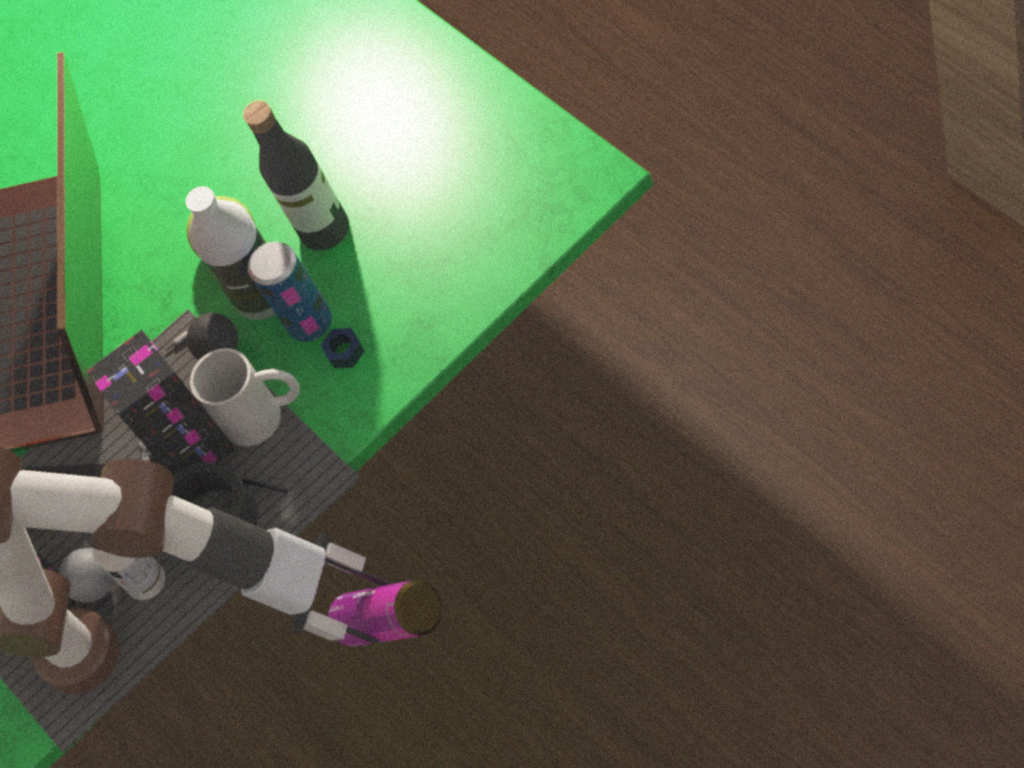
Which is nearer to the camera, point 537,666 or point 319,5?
point 319,5

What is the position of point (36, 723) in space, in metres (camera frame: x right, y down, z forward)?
(-0.491, 0.351, 2.281)

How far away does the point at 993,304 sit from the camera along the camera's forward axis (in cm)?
317.4

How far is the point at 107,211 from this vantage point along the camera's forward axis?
8.433ft

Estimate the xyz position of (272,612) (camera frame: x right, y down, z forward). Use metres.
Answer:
(-0.349, 0.333, 3.215)

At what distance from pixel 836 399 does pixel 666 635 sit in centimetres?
42.5

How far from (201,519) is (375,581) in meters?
0.206

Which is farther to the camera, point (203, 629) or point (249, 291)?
point (203, 629)

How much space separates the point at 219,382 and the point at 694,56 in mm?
1386

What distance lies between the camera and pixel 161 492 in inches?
78.86

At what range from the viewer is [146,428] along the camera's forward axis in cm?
225.4

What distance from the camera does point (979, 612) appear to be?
296.7cm

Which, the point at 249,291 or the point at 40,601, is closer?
the point at 40,601

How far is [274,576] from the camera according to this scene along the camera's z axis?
205.8cm

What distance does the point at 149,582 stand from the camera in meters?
2.293

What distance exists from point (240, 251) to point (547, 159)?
1.200 ft

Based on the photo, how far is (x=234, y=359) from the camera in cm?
233.2
